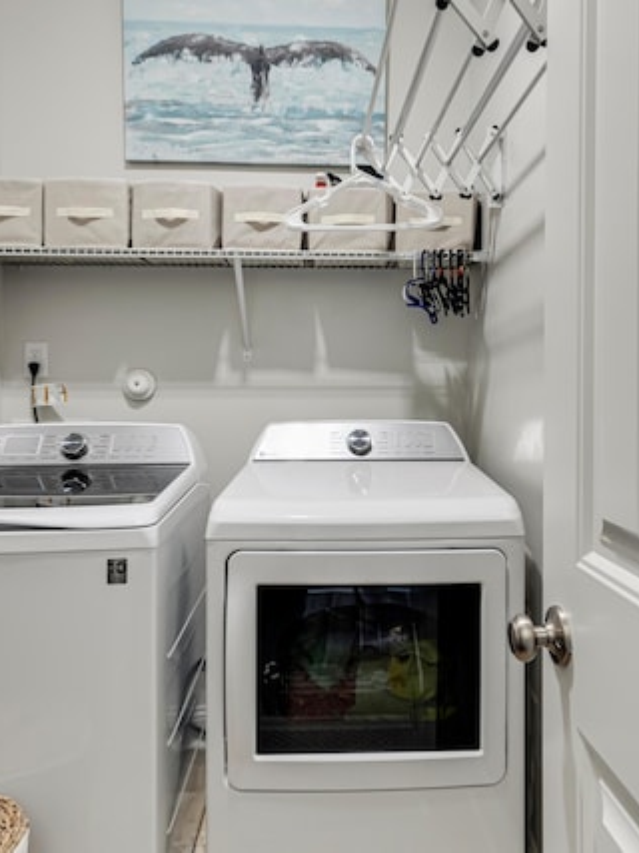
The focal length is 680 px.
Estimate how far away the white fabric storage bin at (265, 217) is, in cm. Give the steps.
Endpoints: (220, 234), (302, 234)
Physical size ~ 24.4 cm
Size in the image = 302 - 220 = 82 px
Depth = focal length * physical size / size in the image = 680 * 24.4 / 82 = 202.3 cm
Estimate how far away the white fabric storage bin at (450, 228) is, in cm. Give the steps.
Endpoints: (394, 217), (479, 212)
Physical size ~ 25.1 cm
Size in the image = sqrt((479 - 394)**2 + (217 - 212)**2) = 85 px
Depth = focal length * physical size / size in the image = 680 * 25.1 / 85 = 200.8 cm
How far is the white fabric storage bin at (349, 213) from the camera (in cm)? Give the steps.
Endpoints: (307, 218), (390, 218)
Physical size ~ 24.7 cm
Size in the image = 390 - 307 = 83 px
Depth = focal length * physical size / size in the image = 680 * 24.7 / 83 = 202.4 cm
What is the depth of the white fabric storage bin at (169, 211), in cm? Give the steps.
Endpoints: (131, 215), (219, 215)
Physical size ~ 26.2 cm
Size in the image = 219 - 131 = 88 px
Depth = focal length * physical size / size in the image = 680 * 26.2 / 88 = 202.5 cm
